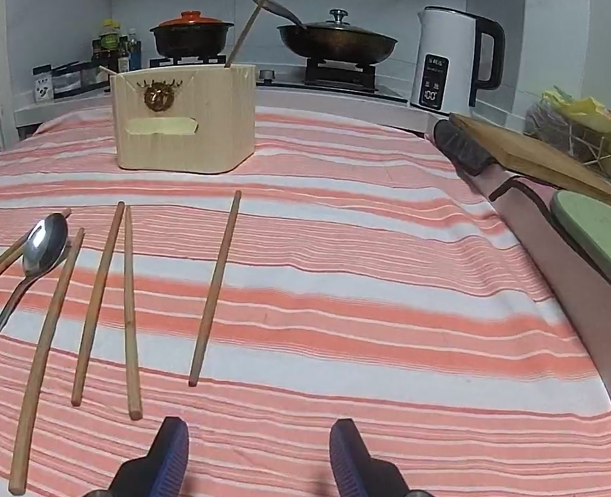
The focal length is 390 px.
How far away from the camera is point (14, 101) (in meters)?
0.772

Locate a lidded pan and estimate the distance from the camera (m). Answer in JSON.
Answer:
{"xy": [336, 41], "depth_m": 0.861}

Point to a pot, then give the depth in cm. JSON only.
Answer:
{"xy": [192, 31], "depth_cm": 91.5}

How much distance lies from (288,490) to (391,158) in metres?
0.485

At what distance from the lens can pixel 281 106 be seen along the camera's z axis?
76.7 centimetres

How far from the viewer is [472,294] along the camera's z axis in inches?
10.21

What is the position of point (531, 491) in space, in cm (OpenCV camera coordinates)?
(10.8, 10.1, 12.7)

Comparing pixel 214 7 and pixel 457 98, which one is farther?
pixel 214 7

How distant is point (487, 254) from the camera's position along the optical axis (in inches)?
11.76

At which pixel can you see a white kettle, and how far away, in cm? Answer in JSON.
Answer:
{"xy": [452, 59], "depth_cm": 68.8}

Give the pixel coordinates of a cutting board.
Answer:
(533, 153)

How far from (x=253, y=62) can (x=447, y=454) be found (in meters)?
1.378

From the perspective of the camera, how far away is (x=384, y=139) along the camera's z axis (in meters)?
0.663

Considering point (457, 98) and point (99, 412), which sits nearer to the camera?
point (99, 412)

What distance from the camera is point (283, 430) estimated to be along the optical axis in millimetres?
152

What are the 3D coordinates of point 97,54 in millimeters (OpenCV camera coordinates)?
(-675, -716, 1075)

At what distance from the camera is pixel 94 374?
0.165 m

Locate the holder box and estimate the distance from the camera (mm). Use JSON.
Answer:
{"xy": [183, 122], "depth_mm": 407}

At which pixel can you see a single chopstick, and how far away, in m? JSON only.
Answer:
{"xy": [215, 285], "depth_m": 0.241}

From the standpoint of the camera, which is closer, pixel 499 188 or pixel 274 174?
pixel 499 188

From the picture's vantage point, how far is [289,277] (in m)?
0.257

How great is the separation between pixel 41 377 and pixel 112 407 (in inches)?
1.85

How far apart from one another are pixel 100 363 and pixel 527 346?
25.0 cm
